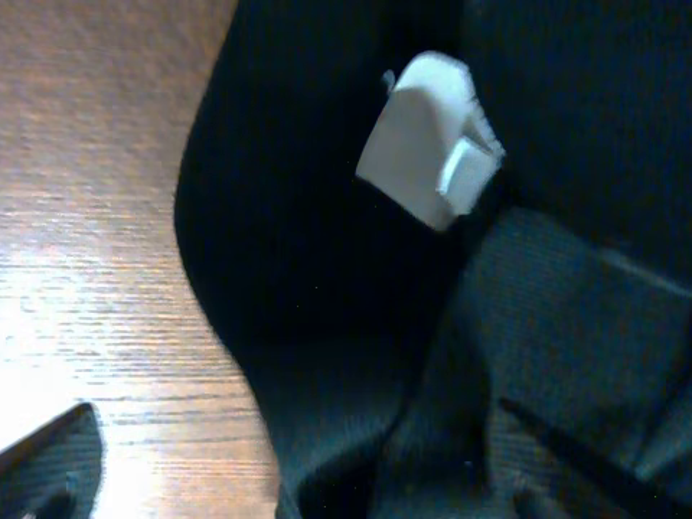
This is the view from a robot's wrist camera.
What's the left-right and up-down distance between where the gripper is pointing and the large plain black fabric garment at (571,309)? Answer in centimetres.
6.0 cm to the right, 1.8 cm up
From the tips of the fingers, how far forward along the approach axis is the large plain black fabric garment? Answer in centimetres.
1.6 cm
